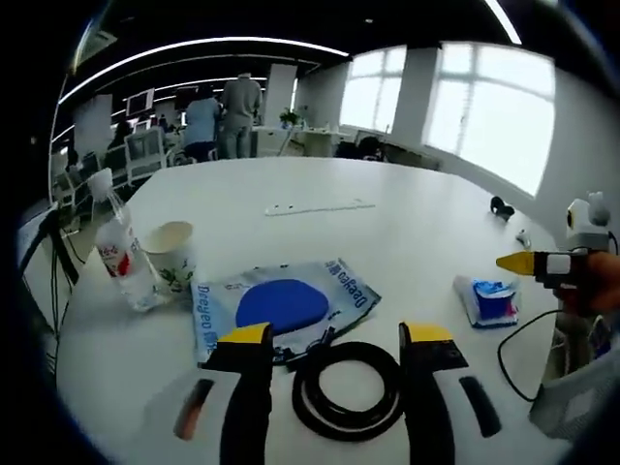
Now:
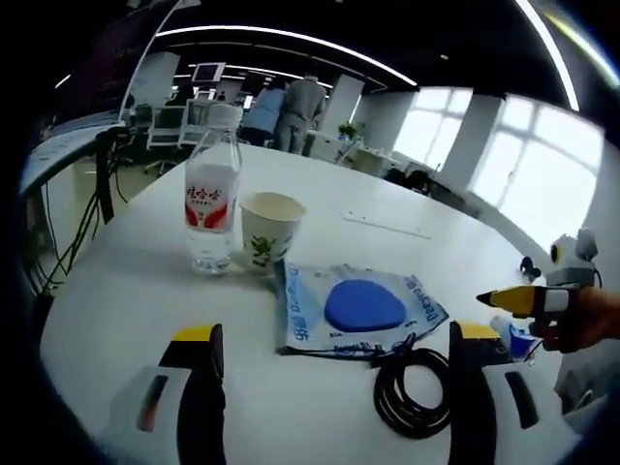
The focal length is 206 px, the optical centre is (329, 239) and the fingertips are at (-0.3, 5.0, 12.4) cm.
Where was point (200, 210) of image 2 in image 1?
[112, 264]
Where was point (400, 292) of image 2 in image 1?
[322, 281]
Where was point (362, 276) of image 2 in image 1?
[277, 275]
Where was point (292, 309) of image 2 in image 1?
[203, 327]
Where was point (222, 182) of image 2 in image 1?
[116, 237]
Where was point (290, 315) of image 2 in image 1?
[200, 333]
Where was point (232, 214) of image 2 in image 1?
[138, 257]
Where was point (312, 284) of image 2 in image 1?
[224, 297]
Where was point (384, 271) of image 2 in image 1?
[303, 263]
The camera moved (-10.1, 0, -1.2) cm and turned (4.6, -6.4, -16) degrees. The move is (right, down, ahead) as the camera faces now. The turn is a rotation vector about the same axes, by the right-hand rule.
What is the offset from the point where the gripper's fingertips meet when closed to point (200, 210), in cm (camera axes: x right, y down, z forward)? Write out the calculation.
Same point in image 1: (112, 264)
Lens distortion: too large to triangulate
Estimated depth ~ 15.8 cm
Right of the camera ~ -11.7 cm
Down from the camera ~ -2.6 cm
From the fingertips = (right, down, depth) - fingertips = (-11.7, -2.6, 15.8) - (-0.3, 5.0, 12.4) = (-11.4, -7.6, 3.4) cm
Between the fingers? no
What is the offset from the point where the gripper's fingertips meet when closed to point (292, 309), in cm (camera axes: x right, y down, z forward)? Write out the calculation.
Same point in image 1: (203, 327)
Lens distortion: too large to triangulate
Estimated depth ~ 19.7 cm
Right of the camera ~ -3.8 cm
Down from the camera ~ 7.1 cm
From the fingertips = (right, down, depth) - fingertips = (-3.8, 7.1, 19.7) - (-0.3, 5.0, 12.4) = (-3.5, 2.1, 7.3) cm
Between the fingers? no
